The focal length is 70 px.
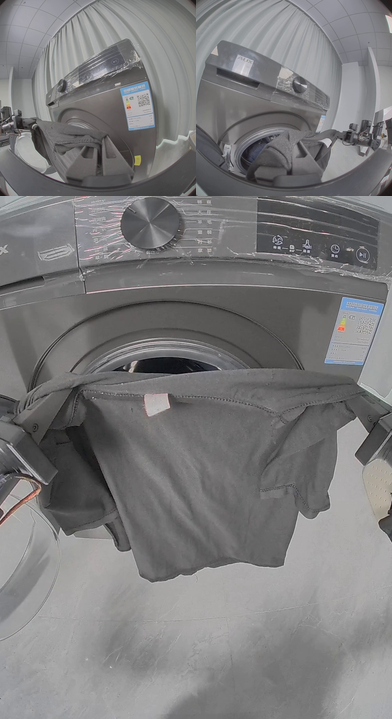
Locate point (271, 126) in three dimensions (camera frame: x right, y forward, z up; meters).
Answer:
(-0.074, 0.209, -0.100)

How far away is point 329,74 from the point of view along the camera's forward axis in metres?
1.523

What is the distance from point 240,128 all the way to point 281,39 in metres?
1.078

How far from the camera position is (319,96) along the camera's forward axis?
32.5cm

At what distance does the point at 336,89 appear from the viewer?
1935mm

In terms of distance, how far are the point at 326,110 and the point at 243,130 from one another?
422mm

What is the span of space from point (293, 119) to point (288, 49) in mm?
940

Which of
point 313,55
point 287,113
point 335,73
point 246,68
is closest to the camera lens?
point 246,68

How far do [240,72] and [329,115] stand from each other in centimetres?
207.2

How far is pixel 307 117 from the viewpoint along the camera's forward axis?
0.952 feet

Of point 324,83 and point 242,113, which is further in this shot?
point 324,83

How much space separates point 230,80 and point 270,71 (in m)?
0.111

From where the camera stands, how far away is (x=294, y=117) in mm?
258

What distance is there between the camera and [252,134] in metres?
0.167

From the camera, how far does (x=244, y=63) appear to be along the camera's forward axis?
12.7 centimetres

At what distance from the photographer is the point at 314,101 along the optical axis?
293 mm

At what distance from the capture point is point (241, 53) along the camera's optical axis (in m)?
0.119

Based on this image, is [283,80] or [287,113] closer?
[283,80]

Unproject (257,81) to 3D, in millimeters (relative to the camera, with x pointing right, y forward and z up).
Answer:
(-92, 147, 43)

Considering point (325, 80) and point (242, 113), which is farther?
point (325, 80)

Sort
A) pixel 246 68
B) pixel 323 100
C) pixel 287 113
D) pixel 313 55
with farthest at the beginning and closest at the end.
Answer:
pixel 313 55 → pixel 323 100 → pixel 287 113 → pixel 246 68

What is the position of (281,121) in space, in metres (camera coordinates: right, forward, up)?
(-0.043, 0.228, -0.084)

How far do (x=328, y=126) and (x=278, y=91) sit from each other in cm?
217.2
